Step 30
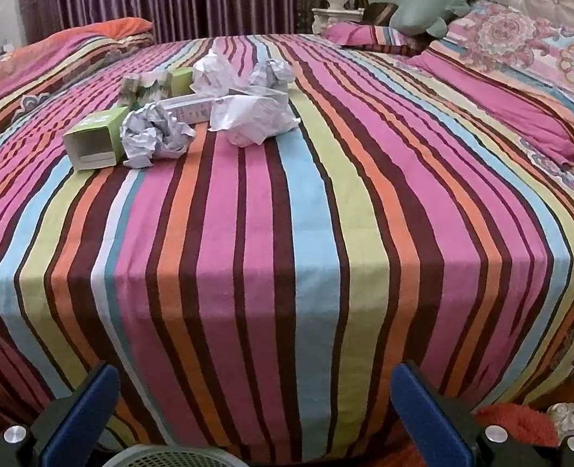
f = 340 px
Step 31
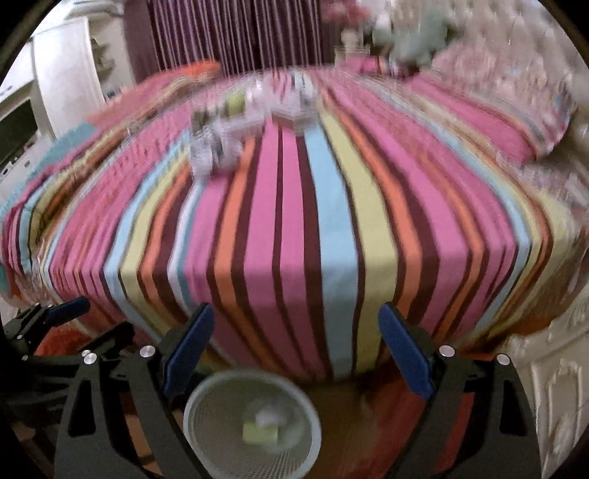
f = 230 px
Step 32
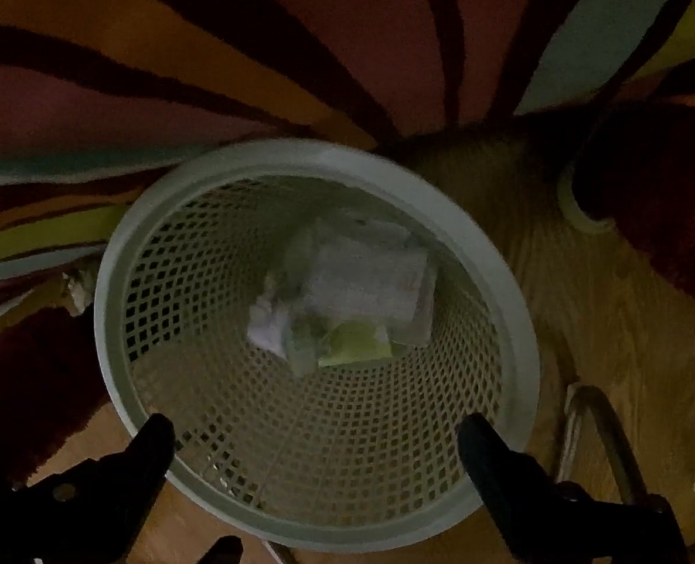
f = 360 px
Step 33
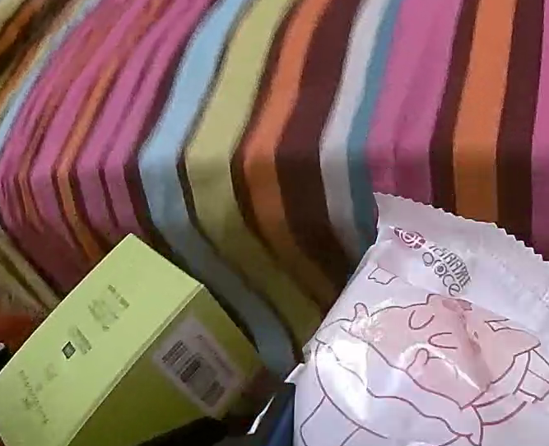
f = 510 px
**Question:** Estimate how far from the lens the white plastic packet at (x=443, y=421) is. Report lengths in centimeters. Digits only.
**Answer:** 8.7

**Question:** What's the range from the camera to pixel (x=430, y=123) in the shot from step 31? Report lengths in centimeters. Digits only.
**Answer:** 37.9

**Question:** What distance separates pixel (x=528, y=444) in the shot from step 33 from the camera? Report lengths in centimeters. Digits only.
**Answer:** 8.1

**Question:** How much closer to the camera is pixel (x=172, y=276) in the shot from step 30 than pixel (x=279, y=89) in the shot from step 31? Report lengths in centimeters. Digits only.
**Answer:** 43.1

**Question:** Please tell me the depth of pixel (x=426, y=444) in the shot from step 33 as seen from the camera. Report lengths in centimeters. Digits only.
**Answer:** 8.6

